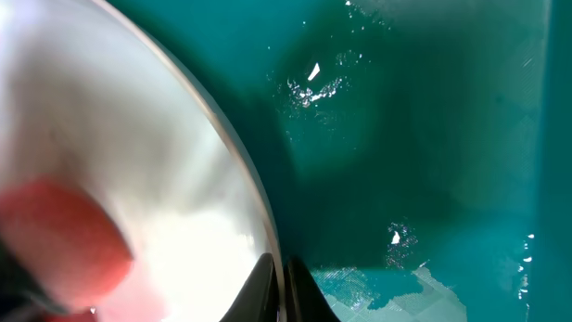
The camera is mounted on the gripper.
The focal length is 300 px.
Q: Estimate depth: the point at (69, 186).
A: 10.8 centimetres
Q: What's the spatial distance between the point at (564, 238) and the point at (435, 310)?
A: 3.9 centimetres
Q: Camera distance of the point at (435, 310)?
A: 9.3 centimetres
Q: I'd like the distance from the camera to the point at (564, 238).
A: 7.6 centimetres
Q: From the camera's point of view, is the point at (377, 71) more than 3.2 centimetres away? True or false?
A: true
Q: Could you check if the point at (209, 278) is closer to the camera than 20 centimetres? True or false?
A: true
